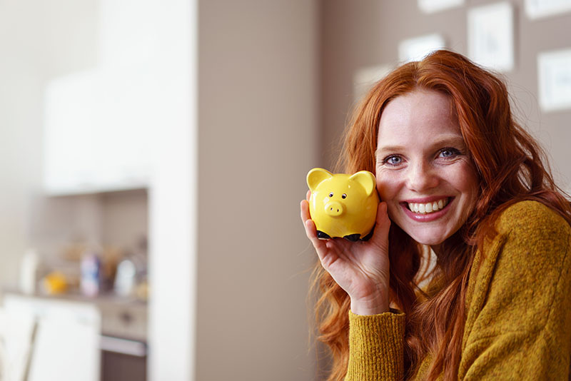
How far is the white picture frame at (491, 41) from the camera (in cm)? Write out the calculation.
Opposite edges: (499, 2), (499, 72)
Actual size ≈ 35.8 cm
Size in the image = 72 - 2 = 70 px
Focal length ≈ 510 px
Distance = focal length × actual size / size in the image = 510 × 35.8 / 70 = 260.8 cm
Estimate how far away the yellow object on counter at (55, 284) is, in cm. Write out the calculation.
Opposite edges: (42, 283), (68, 283)
Actual size ≈ 17.0 cm
Size in the image = 68 - 42 = 26 px
Distance = focal length × actual size / size in the image = 510 × 17.0 / 26 = 333.5 cm
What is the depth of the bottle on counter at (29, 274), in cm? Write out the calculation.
Opposite edges: (32, 248), (25, 294)
Actual size ≈ 31.1 cm
Size in the image = √((32 - 25)² + (294 - 248)²) = 47 px
Distance = focal length × actual size / size in the image = 510 × 31.1 / 47 = 337.5 cm
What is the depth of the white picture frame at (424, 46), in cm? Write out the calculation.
Opposite edges: (397, 52), (446, 43)
Actual size ≈ 27.2 cm
Size in the image = √((446 - 397)² + (52 - 43)²) = 50 px
Distance = focal length × actual size / size in the image = 510 × 27.2 / 50 = 277.4 cm
